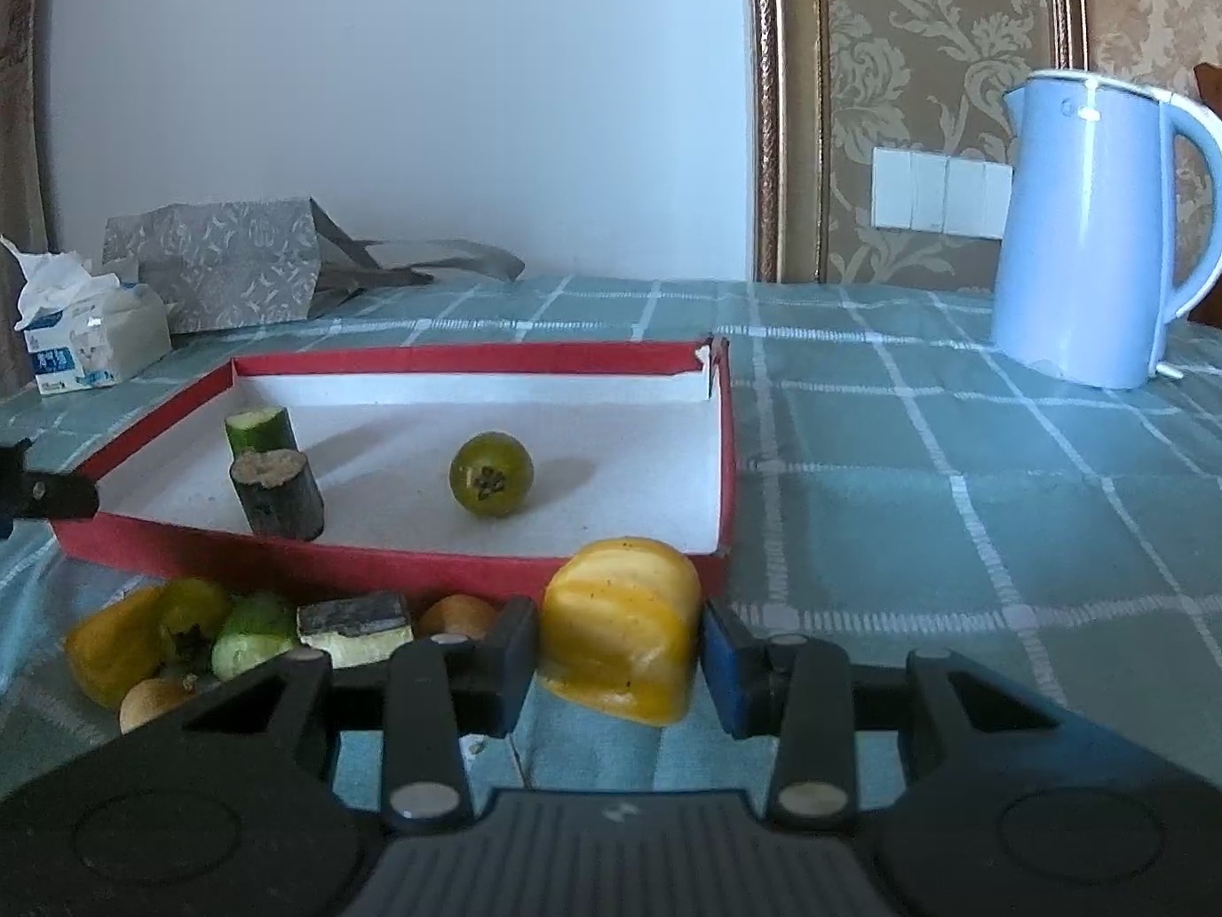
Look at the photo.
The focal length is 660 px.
**Would pushing the blue kettle away from the green tomato near column 493, row 473 send it rightward in this image?**
yes

**If a grayscale depth render shows close things white and distant things black, which would be blacker, the green tomato near column 493, row 473 or the blue kettle?**
the blue kettle

**Sorting the blue kettle and the green tomato near column 493, row 473 by pixel x in descending order, which comes first, the blue kettle or the green tomato near column 493, row 473?**
the blue kettle

**Which of the green tomato near column 493, row 473 or the blue kettle has the larger y coordinate if y increases upward in the image?**
the blue kettle

